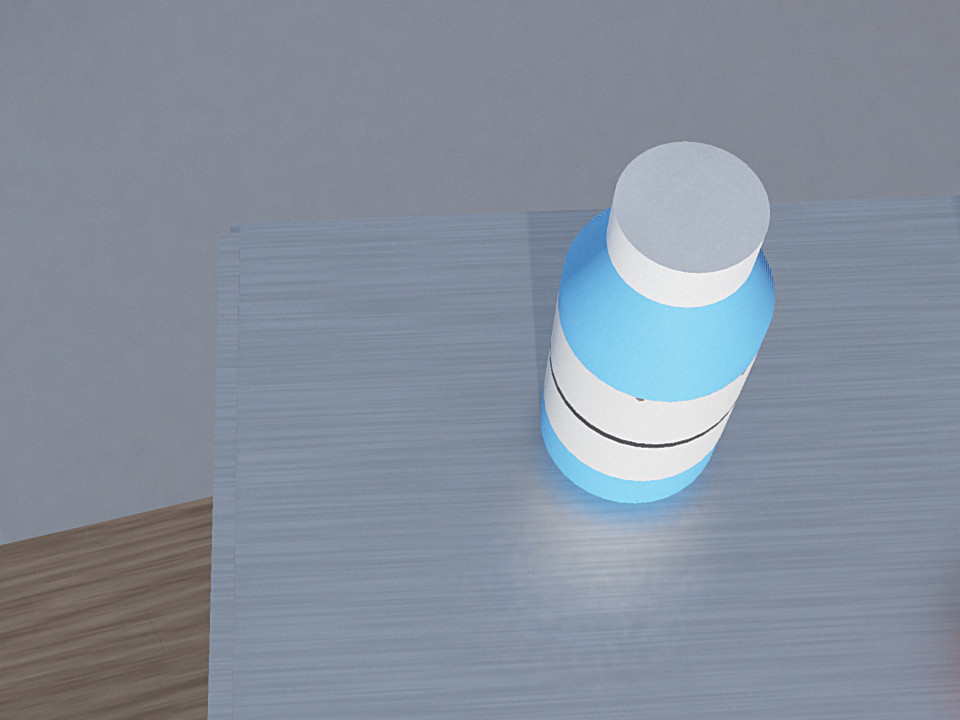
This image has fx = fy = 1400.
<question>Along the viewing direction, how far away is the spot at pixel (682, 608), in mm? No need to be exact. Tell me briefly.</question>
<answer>Estimated at 334mm.</answer>
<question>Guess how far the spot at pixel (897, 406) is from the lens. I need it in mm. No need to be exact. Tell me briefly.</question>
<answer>I'd say 360mm.</answer>
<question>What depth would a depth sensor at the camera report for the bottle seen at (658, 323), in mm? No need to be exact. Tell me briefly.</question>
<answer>Estimated at 277mm.</answer>
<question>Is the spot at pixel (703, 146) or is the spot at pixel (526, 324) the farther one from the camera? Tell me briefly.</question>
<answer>The spot at pixel (526, 324), by depth.</answer>
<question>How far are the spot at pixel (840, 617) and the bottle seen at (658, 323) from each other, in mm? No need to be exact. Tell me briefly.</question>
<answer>approx 103mm</answer>
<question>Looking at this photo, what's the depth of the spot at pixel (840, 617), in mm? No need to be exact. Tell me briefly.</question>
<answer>Roughly 335mm.</answer>
